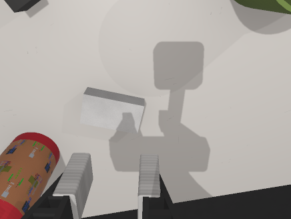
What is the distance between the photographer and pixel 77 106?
259mm

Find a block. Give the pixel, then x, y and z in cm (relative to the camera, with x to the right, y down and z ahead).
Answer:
(111, 111), at (-3.5, 0.1, 24.1)

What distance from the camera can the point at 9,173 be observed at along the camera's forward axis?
0.216 meters

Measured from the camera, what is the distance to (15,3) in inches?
7.41

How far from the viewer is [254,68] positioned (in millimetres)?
240

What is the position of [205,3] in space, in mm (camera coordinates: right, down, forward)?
(56, -99, 210)

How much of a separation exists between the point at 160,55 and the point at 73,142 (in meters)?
0.150

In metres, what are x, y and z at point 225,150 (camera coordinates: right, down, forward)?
(0.102, 0.053, 0.290)

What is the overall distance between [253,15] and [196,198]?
24.8cm

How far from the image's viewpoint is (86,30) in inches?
8.68

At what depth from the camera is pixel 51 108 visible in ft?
0.854

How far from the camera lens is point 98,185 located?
1.035 ft

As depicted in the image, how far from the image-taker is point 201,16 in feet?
0.705
